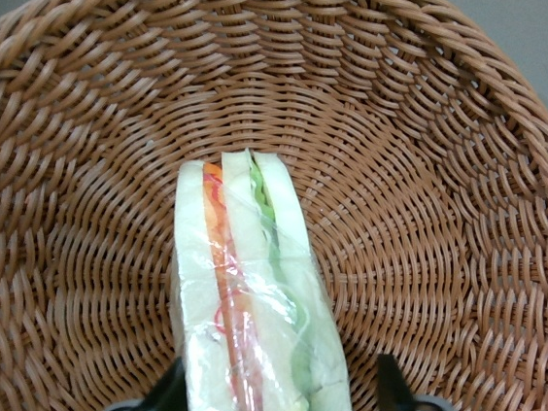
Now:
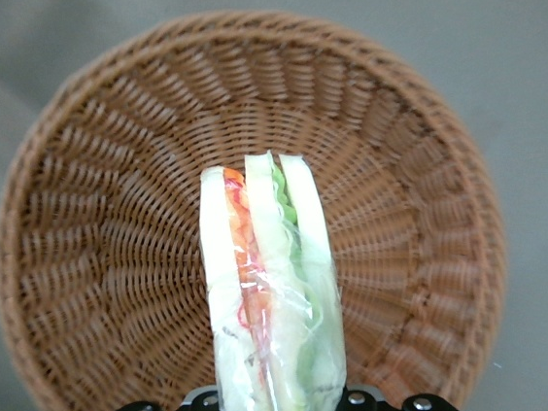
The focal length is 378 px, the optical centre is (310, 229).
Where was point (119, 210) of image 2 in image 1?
[75, 212]
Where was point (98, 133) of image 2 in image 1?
[45, 104]
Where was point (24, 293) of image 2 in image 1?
out of view
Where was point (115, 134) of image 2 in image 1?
[70, 108]
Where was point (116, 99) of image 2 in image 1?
[70, 56]
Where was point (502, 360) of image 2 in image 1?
out of view
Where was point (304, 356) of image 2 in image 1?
moved
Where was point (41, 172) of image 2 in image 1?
out of view
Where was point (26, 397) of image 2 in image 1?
out of view
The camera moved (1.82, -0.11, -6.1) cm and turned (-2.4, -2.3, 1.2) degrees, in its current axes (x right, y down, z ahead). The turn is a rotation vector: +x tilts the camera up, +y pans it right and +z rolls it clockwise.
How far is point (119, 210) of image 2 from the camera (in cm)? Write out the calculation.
In image 1: (75, 212)
Lens distortion: small
Corrected for the turn = (75, 212) rotated by (2.4, 2.3, -1.2) degrees = (95, 201)
Shift in x = 95 - 119 = -24 px
Pixels from centre = 95 - 310 = -215 px
Depth = (focal length * move right - pixels from centre * move ahead) / shift = (378 * 1.82 - (-215) * (-6.1)) / (-24) = (687.96 - 1311.5) / (-24) = -623.54 / (-24) = 26.0 cm
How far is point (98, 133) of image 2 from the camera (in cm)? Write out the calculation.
In image 1: (45, 104)
Lens distortion: small
Corrected for the turn = (45, 104) rotated by (2.4, 2.3, -1.2) degrees = (61, 95)
Shift in y = 95 - 133 = -38 px
Pixels from centre = 95 - 229 = -134 px
Depth = (focal length * move down - pixels from centre * move ahead) / shift = (378 * (-0.11) - (-134) * (-6.1)) / (-38) = (-41.58 - 817.4) / (-38) = -858.98 / (-38) = 22.6 cm
